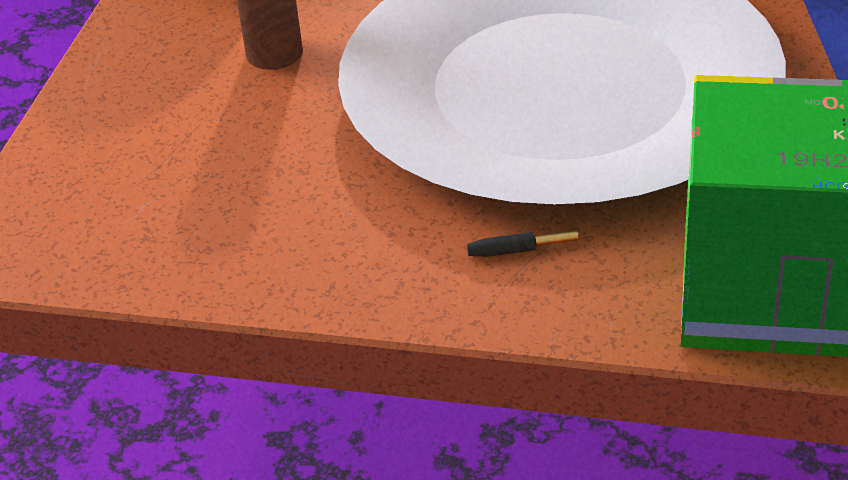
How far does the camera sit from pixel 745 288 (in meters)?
0.554

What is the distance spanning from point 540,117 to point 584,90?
0.090 ft

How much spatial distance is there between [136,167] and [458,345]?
7.12 inches

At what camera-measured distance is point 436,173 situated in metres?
0.642

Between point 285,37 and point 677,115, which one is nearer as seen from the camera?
point 677,115

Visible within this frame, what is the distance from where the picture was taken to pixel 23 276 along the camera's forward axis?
2.076 ft

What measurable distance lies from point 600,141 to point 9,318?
0.254 metres

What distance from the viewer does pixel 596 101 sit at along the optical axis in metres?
0.690

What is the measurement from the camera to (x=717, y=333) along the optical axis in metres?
0.571

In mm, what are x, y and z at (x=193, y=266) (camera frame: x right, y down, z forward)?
(-92, 11, 631)

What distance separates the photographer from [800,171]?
528 millimetres

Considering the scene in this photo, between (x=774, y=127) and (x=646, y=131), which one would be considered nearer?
(x=774, y=127)

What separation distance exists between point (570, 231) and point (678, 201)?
0.051m

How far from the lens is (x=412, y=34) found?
2.384 feet

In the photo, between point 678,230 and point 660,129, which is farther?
point 660,129

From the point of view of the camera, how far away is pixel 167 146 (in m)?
0.692

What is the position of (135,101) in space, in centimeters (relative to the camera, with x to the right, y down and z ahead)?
(-13.2, -6.3, 71.9)
